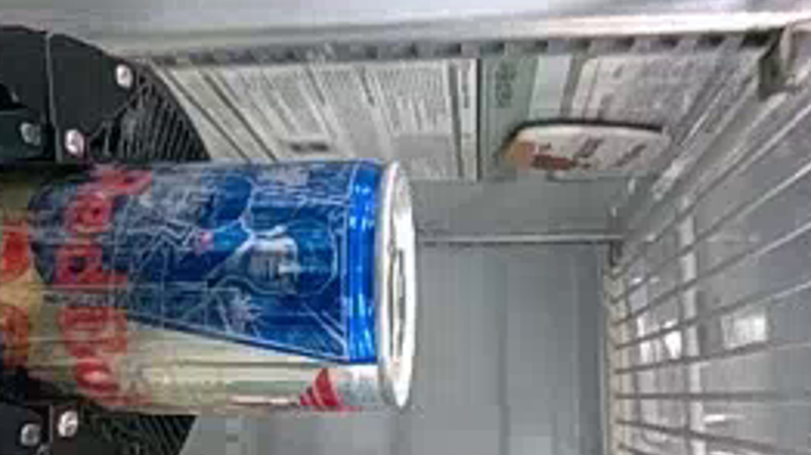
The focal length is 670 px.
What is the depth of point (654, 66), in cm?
23.5
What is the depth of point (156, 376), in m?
0.13
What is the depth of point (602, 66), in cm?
23.7
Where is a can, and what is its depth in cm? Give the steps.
Position in the image: (181, 289)
Opposite edges: (136, 168), (136, 410)
Span in pixels = 410 − 168 = 242 px
True span ≈ 5.0 cm
Depth = focal length × true span ÷ span in pixels = 670 × 5.0 ÷ 242 = 13.8 cm
